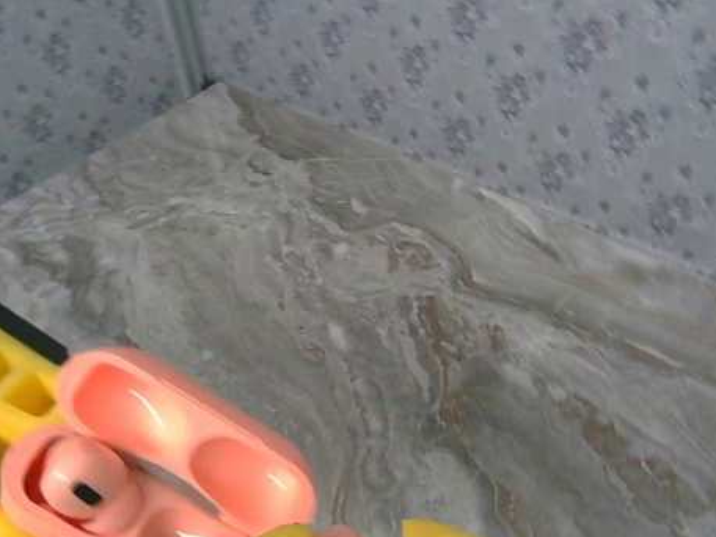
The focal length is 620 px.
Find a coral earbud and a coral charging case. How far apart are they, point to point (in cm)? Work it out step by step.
Coral earbud: pixel (90, 487), depth ≈ 11.0 cm
Coral charging case: pixel (121, 398), depth ≈ 12.1 cm
Difference in the image plane ≈ 1.5 cm
Depth difference = 12.1 − 11.0 = 1.1 cm
Straight-line distance = √(difference in the image plane² + depth difference²) = √(1.5² + 1.1²) = 1.9 cm
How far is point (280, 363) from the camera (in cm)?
52.0
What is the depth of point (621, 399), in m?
0.48
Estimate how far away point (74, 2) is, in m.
0.72
